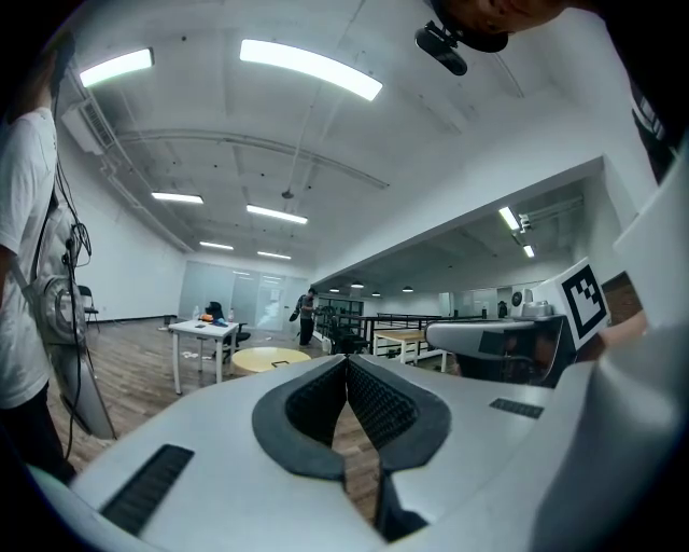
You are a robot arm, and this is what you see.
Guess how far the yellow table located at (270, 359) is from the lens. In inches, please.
43.8

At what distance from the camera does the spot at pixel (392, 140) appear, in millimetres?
2019

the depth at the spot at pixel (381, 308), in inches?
323.3

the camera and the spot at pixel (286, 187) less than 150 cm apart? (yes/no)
No.

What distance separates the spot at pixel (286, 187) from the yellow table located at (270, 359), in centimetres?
361.2

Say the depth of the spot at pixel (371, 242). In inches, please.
125.4

